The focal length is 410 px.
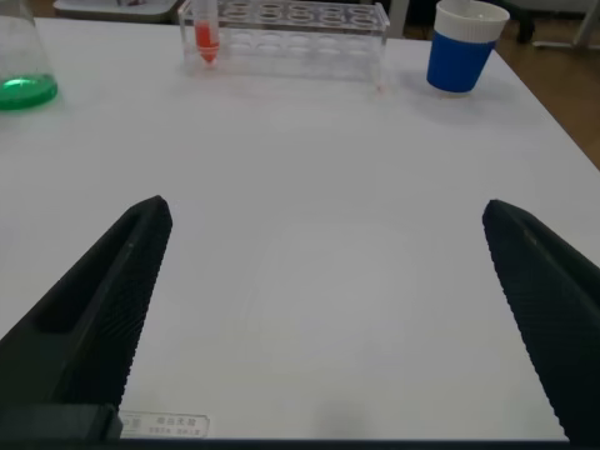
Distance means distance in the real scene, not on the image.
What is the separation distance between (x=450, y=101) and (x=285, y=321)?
0.37 m

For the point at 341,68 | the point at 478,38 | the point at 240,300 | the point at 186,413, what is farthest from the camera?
the point at 341,68

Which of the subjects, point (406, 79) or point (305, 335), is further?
point (406, 79)

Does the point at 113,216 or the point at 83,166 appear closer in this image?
the point at 113,216

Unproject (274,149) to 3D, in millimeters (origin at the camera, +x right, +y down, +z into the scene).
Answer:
(-25, -73, 395)

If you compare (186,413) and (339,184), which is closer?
(186,413)

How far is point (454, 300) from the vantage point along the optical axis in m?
0.28

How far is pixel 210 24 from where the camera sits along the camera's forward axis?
1.525ft

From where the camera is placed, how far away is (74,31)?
23.12 inches

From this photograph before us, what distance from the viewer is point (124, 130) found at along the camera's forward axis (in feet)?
1.33

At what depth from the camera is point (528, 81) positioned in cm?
230.0

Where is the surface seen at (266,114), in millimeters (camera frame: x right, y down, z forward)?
(-36, -121, 445)

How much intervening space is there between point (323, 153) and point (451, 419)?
25.7 centimetres

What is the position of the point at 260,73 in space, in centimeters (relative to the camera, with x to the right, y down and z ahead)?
(-5.0, -19.2, 51.5)

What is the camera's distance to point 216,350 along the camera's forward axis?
24.0 centimetres

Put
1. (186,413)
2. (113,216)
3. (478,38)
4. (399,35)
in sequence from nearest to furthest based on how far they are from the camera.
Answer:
(186,413) < (113,216) < (478,38) < (399,35)

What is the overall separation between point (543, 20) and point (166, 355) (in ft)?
12.86

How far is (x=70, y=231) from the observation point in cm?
30.2

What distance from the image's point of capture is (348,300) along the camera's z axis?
27.1 centimetres

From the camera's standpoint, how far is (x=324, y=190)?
1.162 feet

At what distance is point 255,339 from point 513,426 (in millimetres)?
151

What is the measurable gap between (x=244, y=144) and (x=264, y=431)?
10.62 inches

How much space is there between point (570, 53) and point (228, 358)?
3.27 metres
